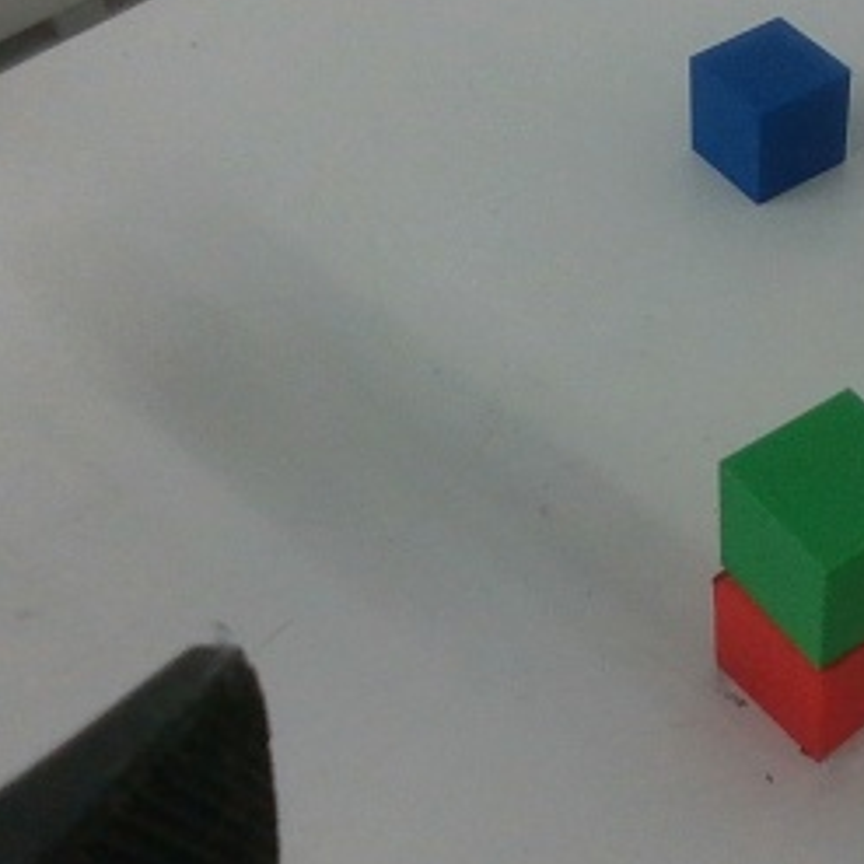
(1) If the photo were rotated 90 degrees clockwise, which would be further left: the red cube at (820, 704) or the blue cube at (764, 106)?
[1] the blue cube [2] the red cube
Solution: [2]
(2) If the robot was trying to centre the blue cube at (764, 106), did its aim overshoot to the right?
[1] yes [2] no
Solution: [2]
